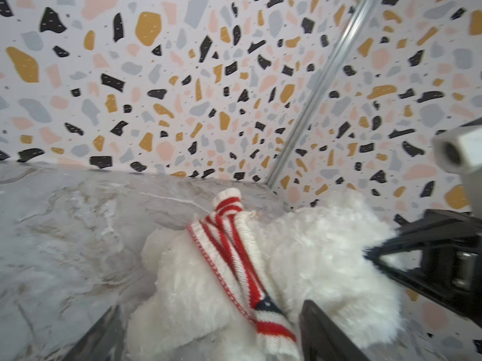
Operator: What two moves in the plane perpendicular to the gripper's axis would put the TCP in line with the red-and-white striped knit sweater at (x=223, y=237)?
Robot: In the end effector's frame, pointing the fingers straight at the red-and-white striped knit sweater at (x=223, y=237) calls for a shift of 1.5cm to the right and 6.4cm down.
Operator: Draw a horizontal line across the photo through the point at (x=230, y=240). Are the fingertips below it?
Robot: Yes.
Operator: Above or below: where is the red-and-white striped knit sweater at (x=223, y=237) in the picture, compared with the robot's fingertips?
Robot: The red-and-white striped knit sweater at (x=223, y=237) appears above the robot's fingertips in the picture.
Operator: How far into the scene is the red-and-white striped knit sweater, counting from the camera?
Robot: From the viewpoint of this photo, the red-and-white striped knit sweater is 23.7cm away.
